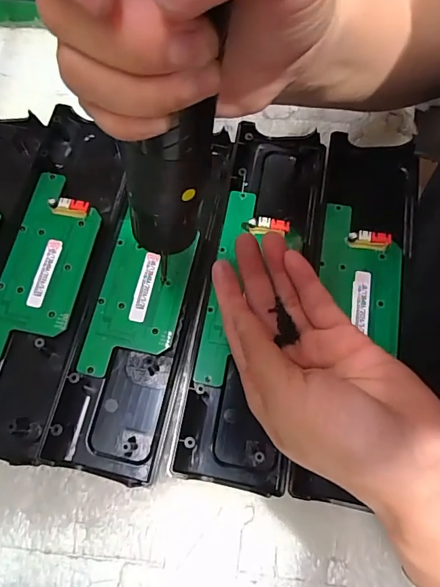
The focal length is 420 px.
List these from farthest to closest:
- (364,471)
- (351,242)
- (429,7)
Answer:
1. (351,242)
2. (429,7)
3. (364,471)

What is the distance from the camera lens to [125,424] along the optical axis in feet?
0.855

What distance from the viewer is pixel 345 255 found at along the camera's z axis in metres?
0.293

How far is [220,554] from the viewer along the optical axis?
244 mm

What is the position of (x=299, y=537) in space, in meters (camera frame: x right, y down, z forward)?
(0.045, 0.140, 0.246)

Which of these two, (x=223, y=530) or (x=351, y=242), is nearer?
(x=223, y=530)

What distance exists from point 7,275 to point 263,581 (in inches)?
9.69

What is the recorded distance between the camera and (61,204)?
0.294 meters

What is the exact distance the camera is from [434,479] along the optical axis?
0.173 m

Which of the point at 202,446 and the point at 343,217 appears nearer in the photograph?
the point at 202,446

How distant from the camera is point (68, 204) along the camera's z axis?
293 mm

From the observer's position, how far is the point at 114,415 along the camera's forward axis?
0.858ft

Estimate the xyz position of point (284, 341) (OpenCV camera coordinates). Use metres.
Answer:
(0.035, 0.026, 0.233)

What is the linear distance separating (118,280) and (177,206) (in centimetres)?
12.0

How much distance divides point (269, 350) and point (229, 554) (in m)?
0.131

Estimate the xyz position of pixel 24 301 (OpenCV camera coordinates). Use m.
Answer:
(-0.130, 0.005, 0.275)

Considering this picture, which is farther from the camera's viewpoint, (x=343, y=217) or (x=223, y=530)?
(x=343, y=217)

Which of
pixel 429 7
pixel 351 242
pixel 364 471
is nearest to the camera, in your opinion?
pixel 364 471

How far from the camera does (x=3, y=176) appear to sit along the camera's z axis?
312 mm

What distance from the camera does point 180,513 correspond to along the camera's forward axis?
9.71 inches

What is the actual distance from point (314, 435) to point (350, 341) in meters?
0.060

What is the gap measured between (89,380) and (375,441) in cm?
17.3

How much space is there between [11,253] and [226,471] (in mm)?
202
